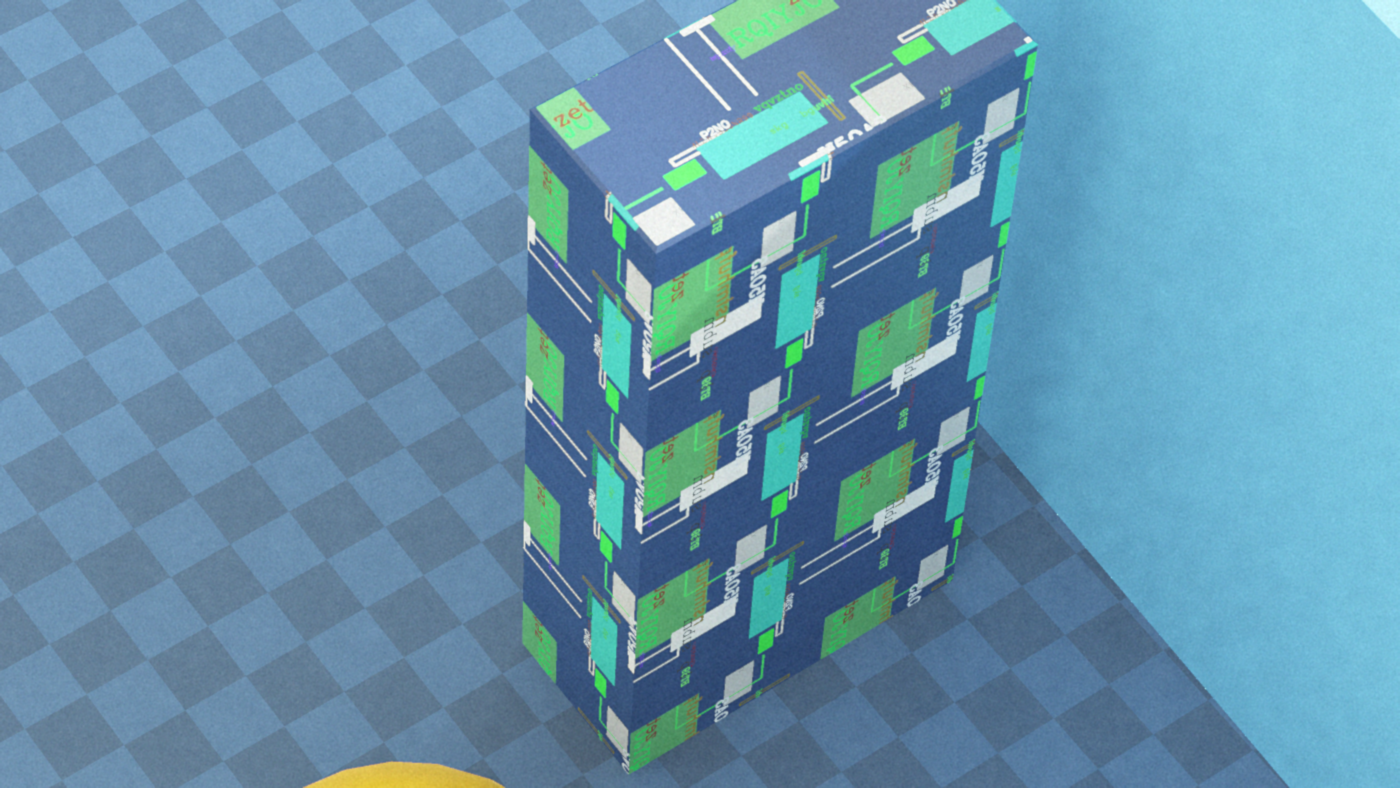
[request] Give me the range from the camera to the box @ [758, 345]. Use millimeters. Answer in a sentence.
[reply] The camera's distance to the box @ [758, 345] comes out to 820 mm.
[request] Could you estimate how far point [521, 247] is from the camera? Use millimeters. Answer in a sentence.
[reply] Point [521, 247] has a depth from the camera of 997 mm.
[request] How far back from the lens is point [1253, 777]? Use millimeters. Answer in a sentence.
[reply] The estimated depth of point [1253, 777] from the camera is 925 mm.
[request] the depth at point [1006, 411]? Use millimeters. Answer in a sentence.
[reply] Point [1006, 411] appears at a camera distance of 960 mm.
